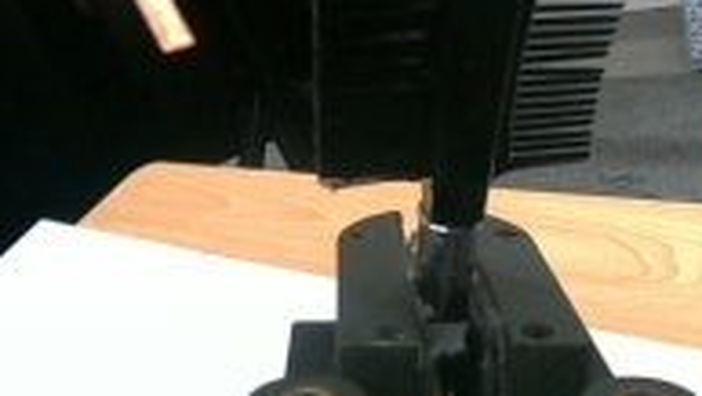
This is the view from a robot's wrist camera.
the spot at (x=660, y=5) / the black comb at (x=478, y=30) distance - 166 cm
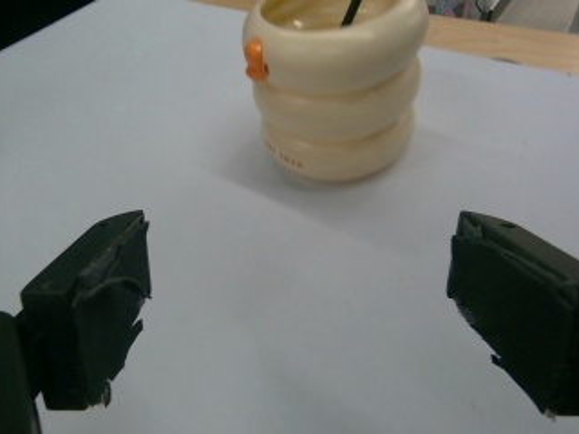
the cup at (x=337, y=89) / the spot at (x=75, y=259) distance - 16 cm
